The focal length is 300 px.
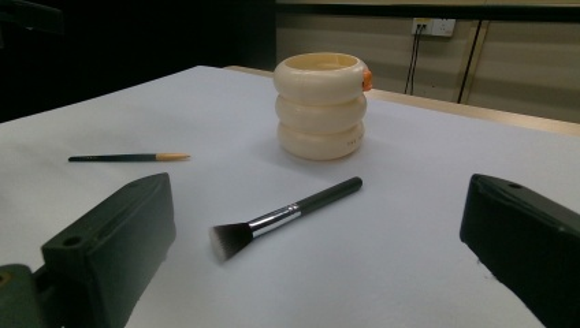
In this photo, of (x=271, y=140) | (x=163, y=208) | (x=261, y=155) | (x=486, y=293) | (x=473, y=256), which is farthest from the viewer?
(x=271, y=140)

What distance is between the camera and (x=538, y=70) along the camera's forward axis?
3.951ft

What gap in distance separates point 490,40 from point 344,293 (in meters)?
1.48

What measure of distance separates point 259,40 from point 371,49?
58.3cm

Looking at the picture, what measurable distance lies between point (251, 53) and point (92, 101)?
2.948 feet

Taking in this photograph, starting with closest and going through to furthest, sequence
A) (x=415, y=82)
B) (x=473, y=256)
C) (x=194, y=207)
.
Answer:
(x=473, y=256)
(x=194, y=207)
(x=415, y=82)

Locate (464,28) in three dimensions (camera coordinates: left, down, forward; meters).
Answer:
(-0.766, -0.594, 1.283)

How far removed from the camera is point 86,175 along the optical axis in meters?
0.33

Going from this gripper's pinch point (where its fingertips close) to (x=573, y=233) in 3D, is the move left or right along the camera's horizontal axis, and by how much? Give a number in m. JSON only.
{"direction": "right", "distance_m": 0.046}

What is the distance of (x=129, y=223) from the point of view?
2.58 inches

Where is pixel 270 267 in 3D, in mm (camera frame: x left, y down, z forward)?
(14, 74, 213)

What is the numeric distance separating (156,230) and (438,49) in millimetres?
1577

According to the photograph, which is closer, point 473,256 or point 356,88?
point 473,256

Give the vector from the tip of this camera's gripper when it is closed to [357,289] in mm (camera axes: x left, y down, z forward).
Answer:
(-36, 75, 83)

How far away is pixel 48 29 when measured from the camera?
0.978 ft

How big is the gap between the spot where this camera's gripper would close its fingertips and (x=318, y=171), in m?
0.20

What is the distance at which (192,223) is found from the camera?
0.837 feet

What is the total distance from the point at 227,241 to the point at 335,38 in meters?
1.58

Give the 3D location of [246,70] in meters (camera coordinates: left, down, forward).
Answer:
(0.106, -0.236, 0.746)

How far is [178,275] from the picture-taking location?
211mm

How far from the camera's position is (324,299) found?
19.0cm

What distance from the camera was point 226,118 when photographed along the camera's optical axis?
0.45 metres

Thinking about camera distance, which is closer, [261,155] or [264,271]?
[264,271]

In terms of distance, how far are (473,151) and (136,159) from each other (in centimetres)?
39.0

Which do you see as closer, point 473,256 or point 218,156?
point 473,256

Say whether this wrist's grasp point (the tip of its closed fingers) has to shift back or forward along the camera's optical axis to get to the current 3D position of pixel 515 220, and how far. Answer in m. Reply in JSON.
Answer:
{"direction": "back", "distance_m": 0.044}

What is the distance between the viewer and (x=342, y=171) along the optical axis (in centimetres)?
31.2
